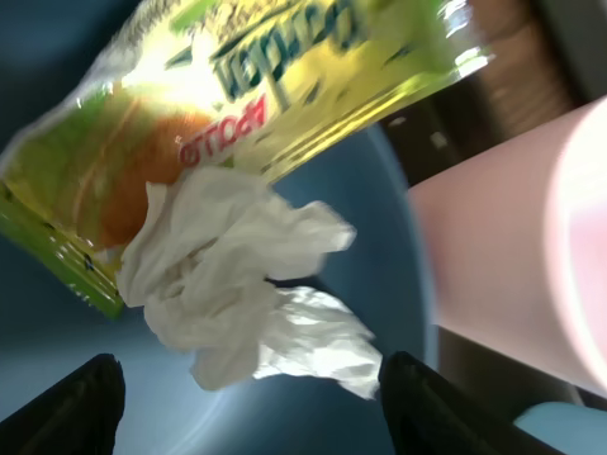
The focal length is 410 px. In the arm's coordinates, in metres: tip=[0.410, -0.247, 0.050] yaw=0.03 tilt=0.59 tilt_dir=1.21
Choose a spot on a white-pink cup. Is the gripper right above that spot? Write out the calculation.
White-pink cup: at (534, 214)
Where the gripper would land: (228, 356)
Offset right in the picture: about 0.057 m
Offset up in the picture: about 0.037 m
Picture right, in the arm's axes = (cos(yaw), sin(yaw)) = (cos(0.03), sin(0.03)) = (1.000, 0.030)
Picture up, in the arm's axes = (-sin(yaw), cos(yaw)) = (-0.030, 1.000)
Move = offset right * picture right + offset up * picture up = 0.057 * (1.000, 0.030) + 0.037 * (-0.030, 1.000) = (0.056, 0.039) m
Goal = tip + move = (0.410, -0.247) + (0.056, 0.039) = (0.466, -0.208) m
Distance to move = sqrt(0.056^2 + 0.039^2) = 0.068 m
Lined up (within 0.02 m)? 0.068 >= 0.02, so no
